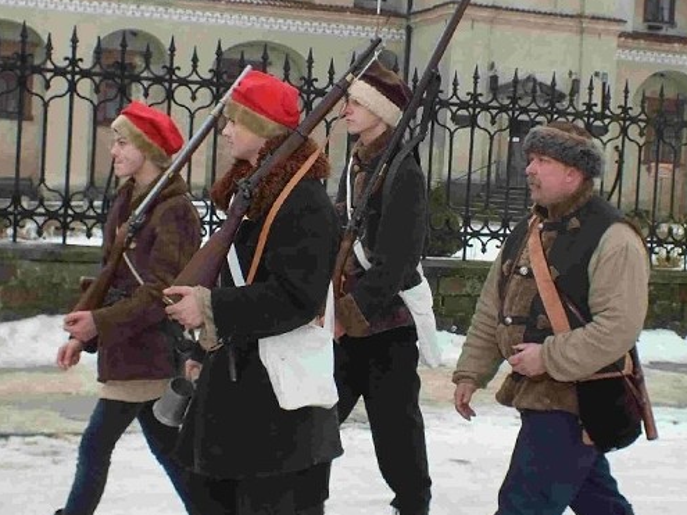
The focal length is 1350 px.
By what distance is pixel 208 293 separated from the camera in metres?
4.08

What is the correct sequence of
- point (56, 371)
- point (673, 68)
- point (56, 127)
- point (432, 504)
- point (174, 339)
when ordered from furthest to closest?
point (673, 68), point (56, 127), point (56, 371), point (432, 504), point (174, 339)

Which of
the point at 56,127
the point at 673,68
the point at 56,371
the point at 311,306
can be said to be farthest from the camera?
the point at 673,68

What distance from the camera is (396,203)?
17.4ft

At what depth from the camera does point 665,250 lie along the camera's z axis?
45.0 feet

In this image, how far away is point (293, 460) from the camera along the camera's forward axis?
422 cm

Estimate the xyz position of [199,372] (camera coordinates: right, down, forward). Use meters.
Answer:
(-0.47, 0.37, 4.41)

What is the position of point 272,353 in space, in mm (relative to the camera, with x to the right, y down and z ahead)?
(-218, 296, 4194)

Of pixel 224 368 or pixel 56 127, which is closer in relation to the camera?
pixel 224 368

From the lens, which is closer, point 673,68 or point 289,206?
point 289,206

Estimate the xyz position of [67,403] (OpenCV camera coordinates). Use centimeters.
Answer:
(-174, 92, 859)

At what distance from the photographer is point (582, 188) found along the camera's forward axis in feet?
15.6

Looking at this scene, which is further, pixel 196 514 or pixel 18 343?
pixel 18 343

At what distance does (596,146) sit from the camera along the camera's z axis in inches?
189

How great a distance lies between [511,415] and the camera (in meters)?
8.79

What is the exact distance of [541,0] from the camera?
34656 mm

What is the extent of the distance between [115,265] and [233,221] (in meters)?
0.87

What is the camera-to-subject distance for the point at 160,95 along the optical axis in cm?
2866

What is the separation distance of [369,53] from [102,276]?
132cm

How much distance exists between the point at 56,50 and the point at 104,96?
2949 millimetres

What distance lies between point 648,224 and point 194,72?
17.8 feet

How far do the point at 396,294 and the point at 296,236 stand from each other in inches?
48.0

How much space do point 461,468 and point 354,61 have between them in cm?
275
